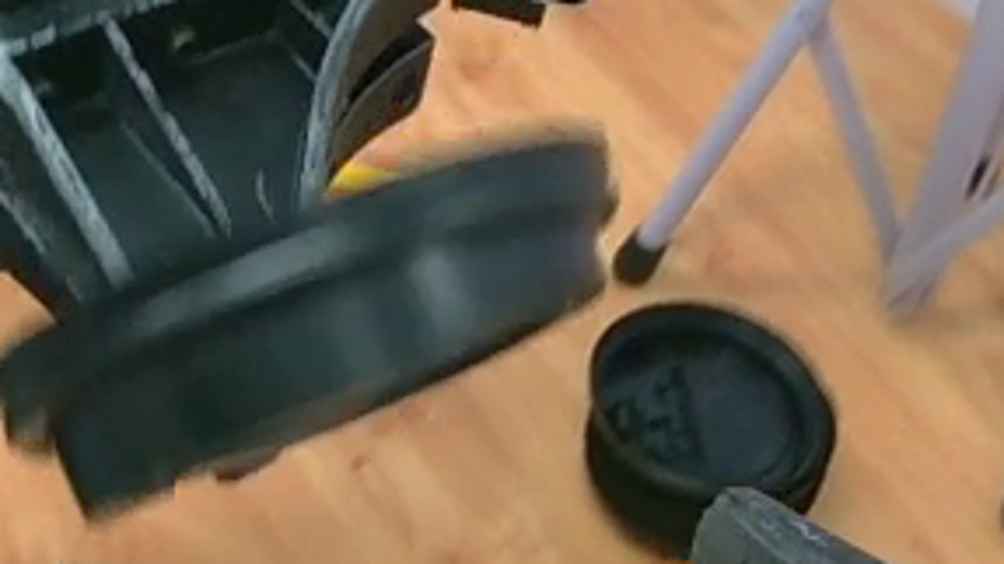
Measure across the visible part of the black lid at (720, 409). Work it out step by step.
Real size ≈ 9.4 cm
Opposite edges: (584, 462), (810, 375)
Size in the image = √((810 − 584)² + (462 − 375)²) = 242 px
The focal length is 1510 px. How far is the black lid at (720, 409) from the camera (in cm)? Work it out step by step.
Distance from the camera = focal length × real size / size in the image = 1510 × 9.4 / 242 = 58.7 cm
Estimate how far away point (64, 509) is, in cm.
60.1
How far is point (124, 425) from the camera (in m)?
0.179
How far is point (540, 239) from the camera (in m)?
0.177
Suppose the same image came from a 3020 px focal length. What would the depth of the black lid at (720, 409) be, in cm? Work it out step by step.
Distance from the camera = focal length × real size / size in the image = 3020 × 9.4 / 242 = 117.3 cm
